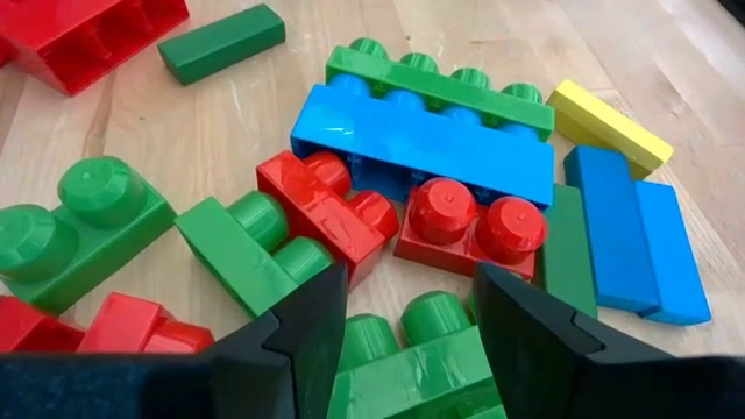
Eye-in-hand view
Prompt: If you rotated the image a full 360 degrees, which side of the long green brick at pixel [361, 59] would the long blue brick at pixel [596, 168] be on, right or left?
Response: right

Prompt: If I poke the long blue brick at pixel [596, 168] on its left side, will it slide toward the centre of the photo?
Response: no

